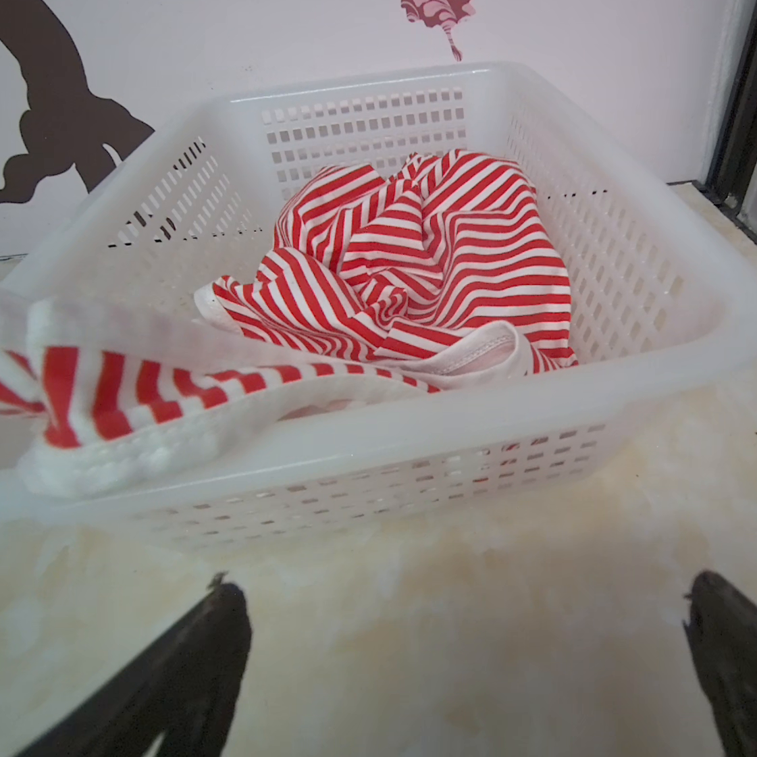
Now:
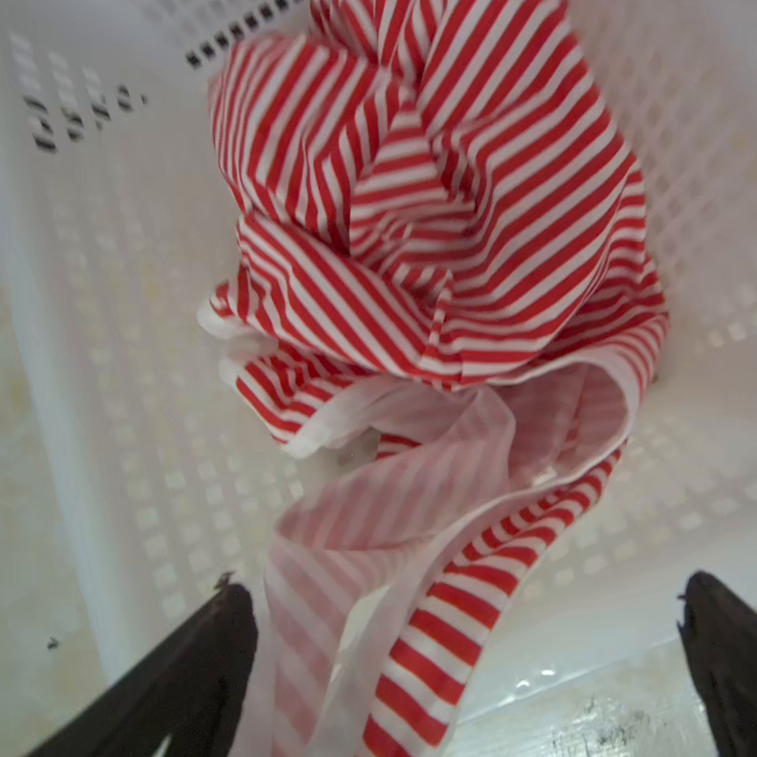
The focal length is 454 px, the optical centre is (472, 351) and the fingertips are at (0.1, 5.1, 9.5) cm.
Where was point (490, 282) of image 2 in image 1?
[434, 291]
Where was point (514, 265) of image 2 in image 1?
[456, 280]
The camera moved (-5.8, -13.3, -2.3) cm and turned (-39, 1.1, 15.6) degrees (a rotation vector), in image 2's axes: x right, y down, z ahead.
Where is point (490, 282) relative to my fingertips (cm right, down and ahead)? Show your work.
Same point in image 1: (434, 291)
Lens distortion: small
Corrected for the turn = (434, 291) rotated by (39, -1.1, -15.6) degrees = (330, -99)
Parallax in y = -99 - 282 = -381 px
Pixels from centre = -99 - 351 = -450 px
Depth = (focal length * move down - pixels from centre * move ahead) / parallax = (454 * (-13.3) - (-450) * (-2.3)) / (-381) = (-6038.2 - 1035) / (-381) = -7073.2 / (-381) = 18.6 cm
Right of the camera ≈ 0.7 cm
Down from the camera ≈ -2.6 cm
Offset = (right, down, depth) - fingertips = (0.7, -2.6, 18.6) - (0.1, 5.1, 9.5) = (0.6, -7.7, 9.1) cm
If I closed now, would that point be between the fingertips? no
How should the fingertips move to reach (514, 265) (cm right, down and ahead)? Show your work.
Same point in image 1: (456, 280)
Lens distortion: small
Corrected for the turn = (456, 280) rotated by (39, -1.1, -15.6) degrees = (354, -131)
Parallax in y = -131 - 265 = -396 px
Pixels from centre = -131 - 351 = -482 px
Depth = (focal length * move down - pixels from centre * move ahead) / parallax = (454 * (-13.3) - (-482) * (-2.3)) / (-396) = (-6038.2 - 1108.6) / (-396) = -7146.8 / (-396) = 18.0 cm
Right of the camera ≈ 1.7 cm
Down from the camera ≈ -3.2 cm
Offset = (right, down, depth) - fingertips = (1.7, -3.2, 18.0) - (0.1, 5.1, 9.5) = (1.6, -8.3, 8.5) cm
If I closed now, would that point be between the fingertips? no
